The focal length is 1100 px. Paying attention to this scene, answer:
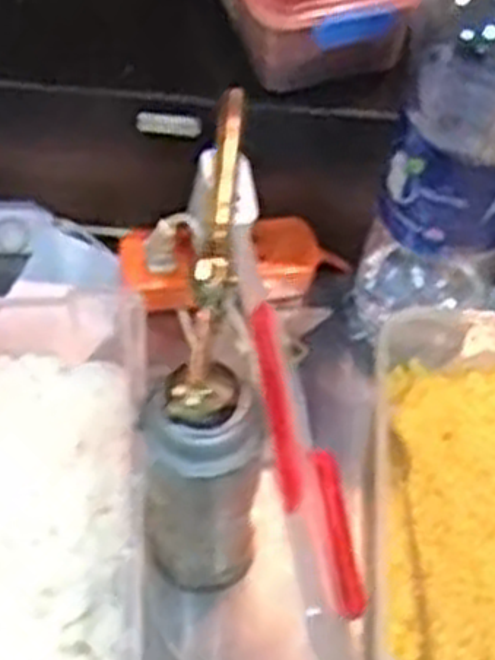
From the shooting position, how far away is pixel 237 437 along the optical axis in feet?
1.77

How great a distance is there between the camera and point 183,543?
62.0 centimetres

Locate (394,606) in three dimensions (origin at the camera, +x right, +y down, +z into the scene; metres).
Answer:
(0.086, 0.160, 0.626)

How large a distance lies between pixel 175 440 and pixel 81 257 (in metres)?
0.28

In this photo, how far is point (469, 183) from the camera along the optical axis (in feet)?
2.03

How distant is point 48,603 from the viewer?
61.6 cm

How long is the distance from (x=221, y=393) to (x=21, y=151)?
0.33 metres

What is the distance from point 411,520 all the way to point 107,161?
34.0cm

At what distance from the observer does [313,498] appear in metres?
0.68

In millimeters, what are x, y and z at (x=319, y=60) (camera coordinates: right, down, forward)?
(42, -158, 681)

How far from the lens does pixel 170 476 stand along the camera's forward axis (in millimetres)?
586

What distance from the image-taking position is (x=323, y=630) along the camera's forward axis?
2.171 feet

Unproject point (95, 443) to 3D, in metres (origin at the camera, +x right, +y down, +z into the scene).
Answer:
(-0.091, 0.068, 0.659)

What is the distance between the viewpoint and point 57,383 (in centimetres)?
68.0

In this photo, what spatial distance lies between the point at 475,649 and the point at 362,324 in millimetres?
250

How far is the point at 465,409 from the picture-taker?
27.92 inches

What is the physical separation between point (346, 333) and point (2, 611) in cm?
31.3
